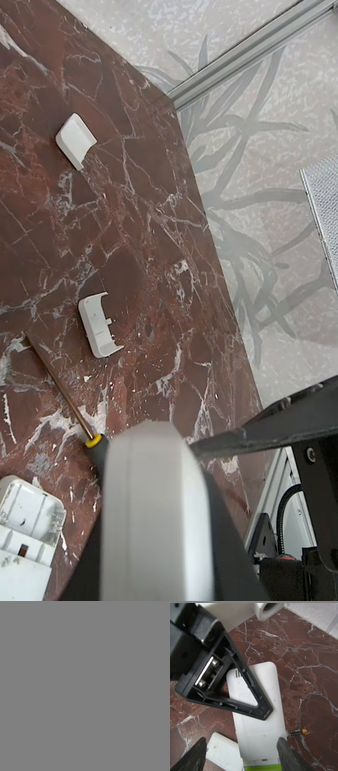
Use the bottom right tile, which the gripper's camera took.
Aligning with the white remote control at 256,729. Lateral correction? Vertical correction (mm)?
Right 17 millimetres, up 8 millimetres.
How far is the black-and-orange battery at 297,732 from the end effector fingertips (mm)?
Around 198 millimetres.
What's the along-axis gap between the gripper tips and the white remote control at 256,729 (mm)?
Around 7 millimetres.
